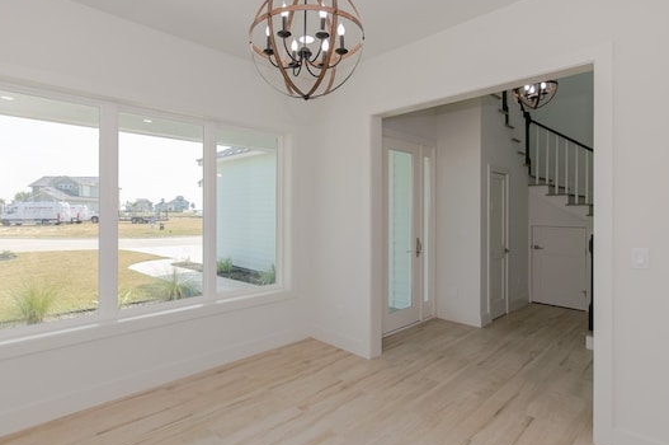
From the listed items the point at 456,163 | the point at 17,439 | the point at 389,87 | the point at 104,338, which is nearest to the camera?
the point at 17,439

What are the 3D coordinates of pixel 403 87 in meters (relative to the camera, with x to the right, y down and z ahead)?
(0.66, -1.31, 3.66)

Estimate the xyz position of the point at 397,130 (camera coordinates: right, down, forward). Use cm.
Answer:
(79, -116, 477)

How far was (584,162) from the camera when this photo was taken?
6.42 meters

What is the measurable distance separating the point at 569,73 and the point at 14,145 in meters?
4.12

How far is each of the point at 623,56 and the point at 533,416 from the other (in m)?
2.57

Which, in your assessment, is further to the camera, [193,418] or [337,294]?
[337,294]

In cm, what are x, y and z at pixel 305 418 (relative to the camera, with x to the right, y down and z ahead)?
(-22, 145, 282)

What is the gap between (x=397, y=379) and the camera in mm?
3523

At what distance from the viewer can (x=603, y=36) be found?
256 centimetres

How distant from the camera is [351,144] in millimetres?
4164

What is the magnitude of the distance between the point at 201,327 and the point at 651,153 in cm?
375

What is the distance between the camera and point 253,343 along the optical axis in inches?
158

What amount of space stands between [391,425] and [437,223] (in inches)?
129

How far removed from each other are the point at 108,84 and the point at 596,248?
12.6 feet

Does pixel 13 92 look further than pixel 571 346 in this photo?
No

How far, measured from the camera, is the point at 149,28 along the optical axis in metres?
3.19

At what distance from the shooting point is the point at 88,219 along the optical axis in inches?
119

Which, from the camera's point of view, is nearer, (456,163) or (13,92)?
(13,92)

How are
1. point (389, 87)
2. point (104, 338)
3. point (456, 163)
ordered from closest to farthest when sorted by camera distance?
point (104, 338) < point (389, 87) < point (456, 163)

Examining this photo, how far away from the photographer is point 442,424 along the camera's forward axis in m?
2.81

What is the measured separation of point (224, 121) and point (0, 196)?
6.47ft

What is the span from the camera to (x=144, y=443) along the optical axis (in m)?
2.48
